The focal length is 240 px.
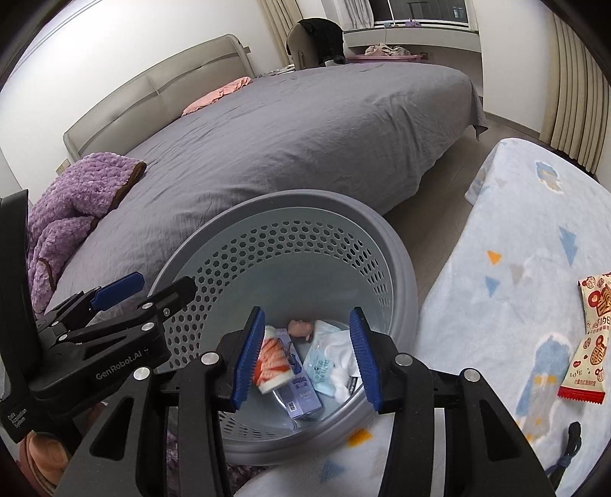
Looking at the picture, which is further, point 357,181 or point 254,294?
point 357,181

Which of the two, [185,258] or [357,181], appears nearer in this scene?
[185,258]

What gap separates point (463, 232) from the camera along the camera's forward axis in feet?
0.60

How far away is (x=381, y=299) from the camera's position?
223 mm

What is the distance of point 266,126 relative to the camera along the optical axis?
0.41 meters

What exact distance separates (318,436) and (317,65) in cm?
219.5

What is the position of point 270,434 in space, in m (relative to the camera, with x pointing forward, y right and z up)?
(0.171, -0.033, -0.159)

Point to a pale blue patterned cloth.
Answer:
(516,268)

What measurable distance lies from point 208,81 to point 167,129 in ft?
2.25

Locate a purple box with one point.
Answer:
(302,394)

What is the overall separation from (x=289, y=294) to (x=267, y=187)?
170 mm

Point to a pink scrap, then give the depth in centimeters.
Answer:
(302, 329), 39.6 centimeters

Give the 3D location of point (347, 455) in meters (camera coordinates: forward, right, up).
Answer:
(0.105, 0.025, -0.118)

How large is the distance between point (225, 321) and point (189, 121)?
4.132 feet

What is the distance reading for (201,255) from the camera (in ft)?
0.89

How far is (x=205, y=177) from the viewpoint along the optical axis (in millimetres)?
339

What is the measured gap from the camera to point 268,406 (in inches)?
11.66

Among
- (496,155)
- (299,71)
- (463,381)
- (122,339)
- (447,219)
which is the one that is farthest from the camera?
(299,71)

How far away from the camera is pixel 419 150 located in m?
0.53

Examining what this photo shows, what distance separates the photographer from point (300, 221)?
27.2 centimetres
